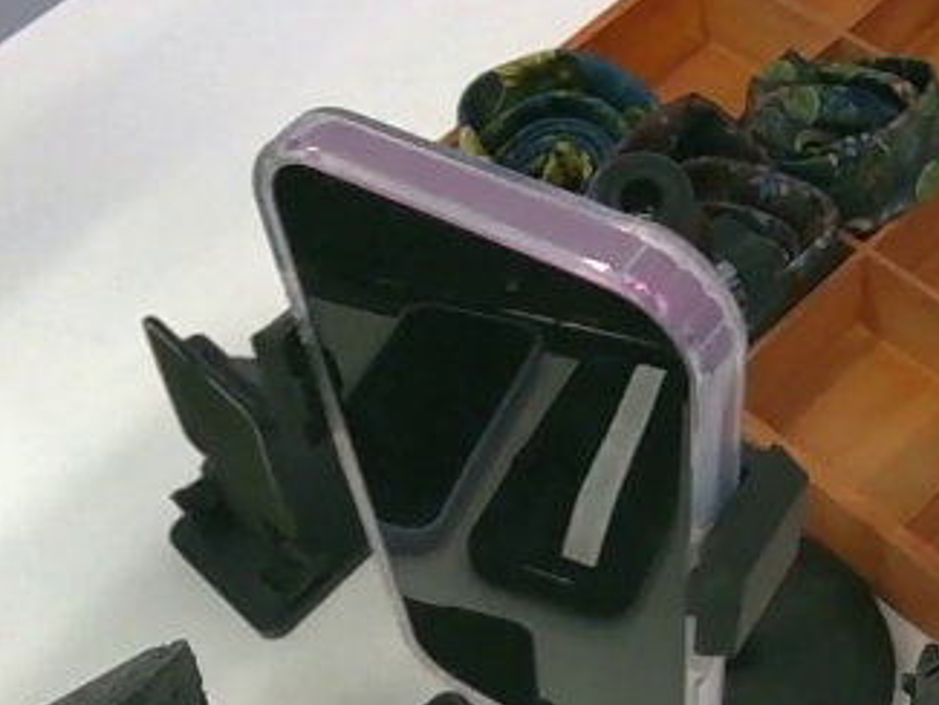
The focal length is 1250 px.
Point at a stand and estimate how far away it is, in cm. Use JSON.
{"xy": [264, 538], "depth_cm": 47.7}
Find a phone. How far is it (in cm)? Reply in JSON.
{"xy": [518, 322], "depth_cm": 16.6}
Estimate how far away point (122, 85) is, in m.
0.642
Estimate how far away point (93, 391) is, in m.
0.551
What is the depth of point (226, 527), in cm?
49.2
